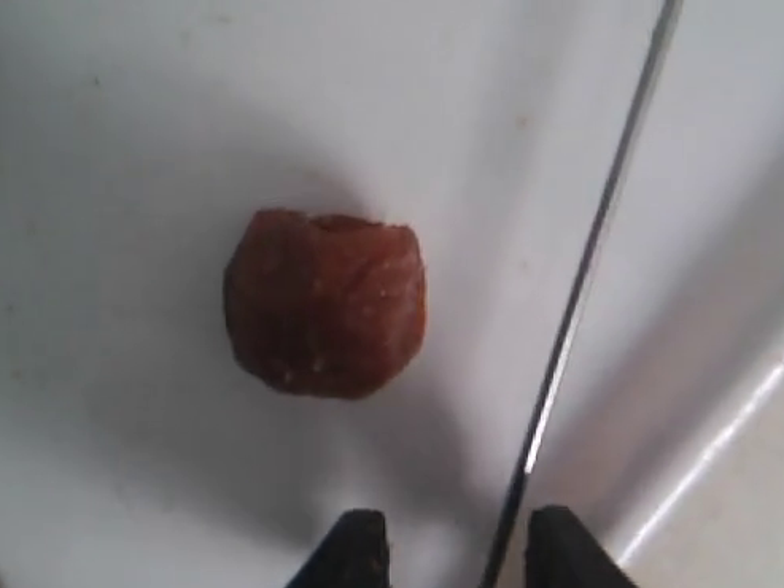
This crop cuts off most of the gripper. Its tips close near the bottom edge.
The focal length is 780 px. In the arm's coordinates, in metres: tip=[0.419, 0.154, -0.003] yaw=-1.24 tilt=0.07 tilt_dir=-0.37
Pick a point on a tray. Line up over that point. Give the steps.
Tray: pixel (142, 493)
Going straight down, the gripper lands at: (458, 535)
Error right in the image ≈ -0.050 m
Error up in the image ≈ 0.009 m
Image right, in the arm's axes = (cos(yaw), sin(yaw)) = (cos(-1.24), sin(-1.24)) = (0.325, -0.946)
Image up, in the arm's axes = (-sin(yaw), cos(yaw)) = (0.946, 0.325)
Move = error right × image right + error up × image up = -0.050 × (0.325, -0.946) + 0.009 × (0.946, 0.325) = (-0.008, 0.050) m
Goal = tip + move = (0.419, 0.154) + (-0.008, 0.050) = (0.411, 0.204) m
Distance to move = √((-0.008)² + 0.050²) = 0.051 m
Lined up already (within 0.02 m)? 0.051 ≥ 0.02, so no
